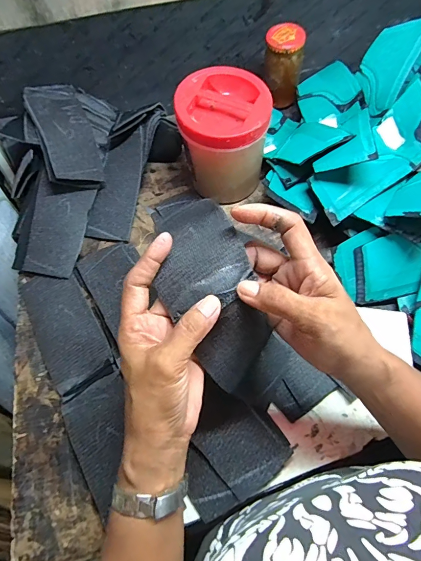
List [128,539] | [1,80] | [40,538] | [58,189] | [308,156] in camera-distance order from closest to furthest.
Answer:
[128,539]
[40,538]
[308,156]
[58,189]
[1,80]

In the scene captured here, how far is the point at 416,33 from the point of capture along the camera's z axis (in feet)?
1.567

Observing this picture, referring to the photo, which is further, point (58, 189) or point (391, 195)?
point (58, 189)

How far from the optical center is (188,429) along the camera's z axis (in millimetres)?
260

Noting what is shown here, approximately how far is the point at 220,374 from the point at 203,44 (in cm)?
56.3

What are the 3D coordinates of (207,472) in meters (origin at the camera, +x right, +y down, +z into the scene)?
(-0.003, 0.187, 0.342)

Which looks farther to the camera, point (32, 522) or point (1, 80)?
point (1, 80)

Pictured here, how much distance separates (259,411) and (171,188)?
36.2 cm

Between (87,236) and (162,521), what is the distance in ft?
1.280

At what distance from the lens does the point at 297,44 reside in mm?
542

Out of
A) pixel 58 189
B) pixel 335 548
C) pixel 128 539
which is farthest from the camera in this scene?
pixel 58 189

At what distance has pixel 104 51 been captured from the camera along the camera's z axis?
1.884 feet

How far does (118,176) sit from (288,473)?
17.76 inches

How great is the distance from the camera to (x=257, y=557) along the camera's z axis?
21.1 centimetres

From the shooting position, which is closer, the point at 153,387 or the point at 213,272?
the point at 153,387

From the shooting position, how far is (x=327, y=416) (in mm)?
370

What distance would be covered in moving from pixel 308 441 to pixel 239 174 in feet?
1.127

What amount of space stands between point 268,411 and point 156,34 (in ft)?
1.934

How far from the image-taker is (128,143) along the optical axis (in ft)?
1.769

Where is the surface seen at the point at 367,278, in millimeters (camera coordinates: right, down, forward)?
(197, -2, 440)

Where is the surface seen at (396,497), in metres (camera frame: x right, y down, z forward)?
(0.118, 0.137, 0.222)

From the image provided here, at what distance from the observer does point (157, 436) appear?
0.785 feet

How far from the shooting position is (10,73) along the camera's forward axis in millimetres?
577
